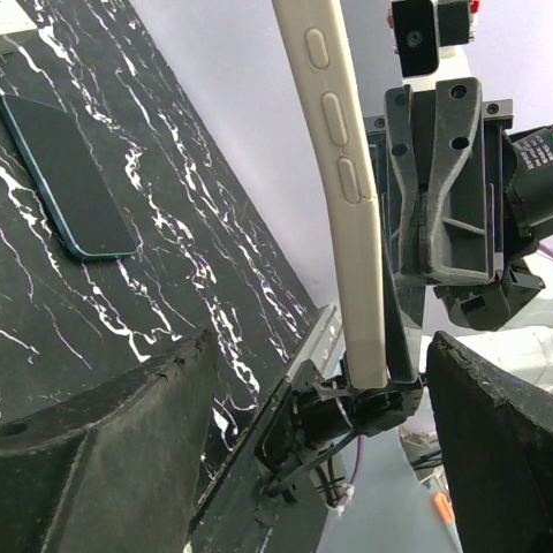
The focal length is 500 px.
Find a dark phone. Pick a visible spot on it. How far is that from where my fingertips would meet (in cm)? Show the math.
Where the fingertips would meet: at (320, 340), depth ≈ 14.9 cm
Dark phone: at (70, 184), depth ≈ 39.9 cm
Forward = object depth - fingertip depth = 39.9 - 14.9 = 25.0 cm
Right of the fingertips ≈ -20.6 cm
Down from the fingertips ≈ -9.5 cm
Straight-line distance = √(forward² + right² + down²) = √(25.0² + (-20.6)² + (-9.5)²) = 33.8 cm
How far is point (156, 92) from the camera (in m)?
0.63
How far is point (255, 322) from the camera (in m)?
0.58
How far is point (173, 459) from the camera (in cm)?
10.7
